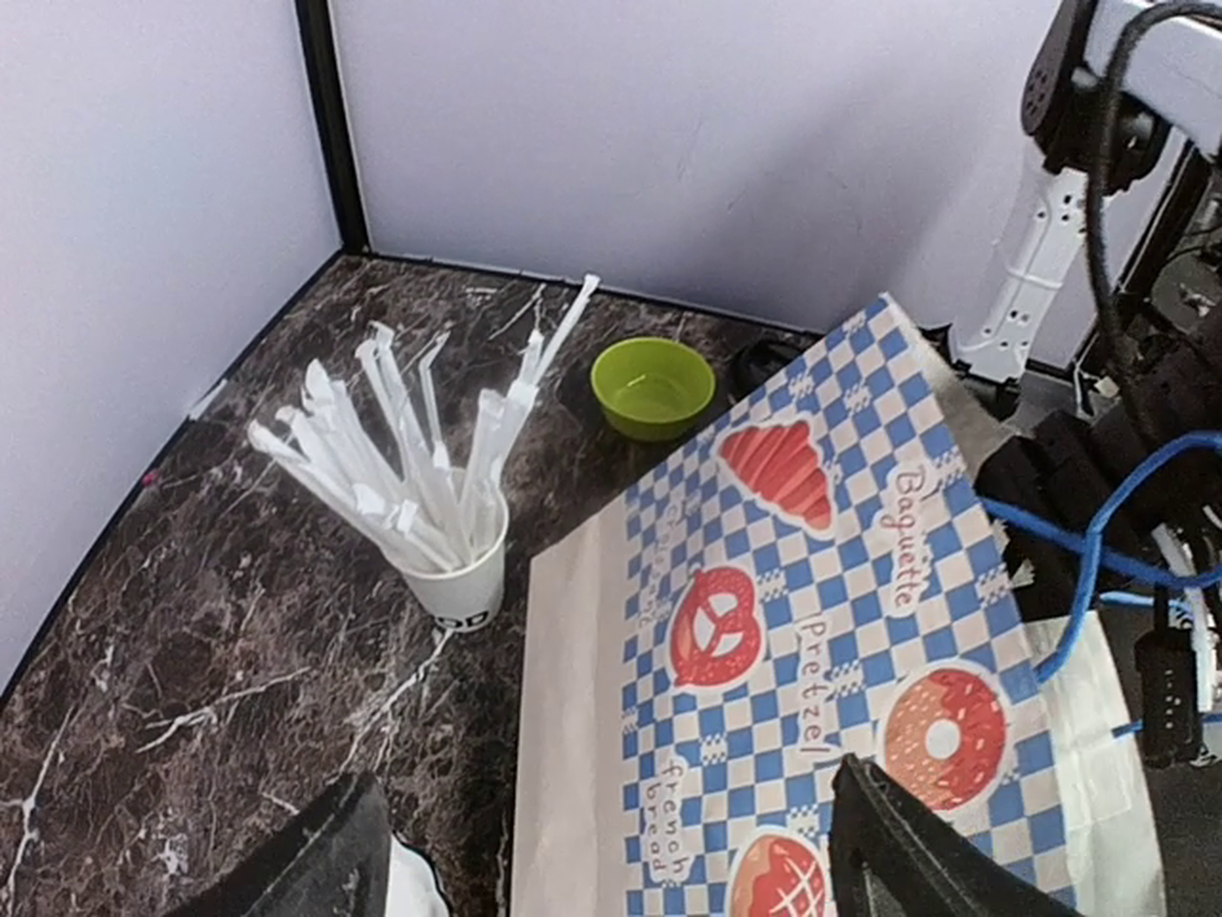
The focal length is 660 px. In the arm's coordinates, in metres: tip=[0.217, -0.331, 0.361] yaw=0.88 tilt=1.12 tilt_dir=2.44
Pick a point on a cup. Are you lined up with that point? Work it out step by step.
Cup: pixel (464, 597)
Where the gripper would land, going straight down: (593, 897)
Offset right in the image ≈ -0.088 m
Offset up in the image ≈ 0.191 m
Image right, in the arm's axes = (cos(yaw), sin(yaw)) = (cos(0.88), sin(0.88)) = (0.637, 0.771)
Image up, in the arm's axes = (-sin(yaw), cos(yaw)) = (-0.771, 0.637)
Move = offset right × image right + offset up × image up = -0.088 × (0.637, 0.771) + 0.191 × (-0.771, 0.637) = (-0.203, 0.054) m
New position = tip + move = (0.217, -0.331) + (-0.203, 0.054) = (0.014, -0.277) m
Length of the move = √((-0.203)² + 0.054²) = 0.210 m
Lined up (within 0.02 m)? 0.210 ≥ 0.02, so no
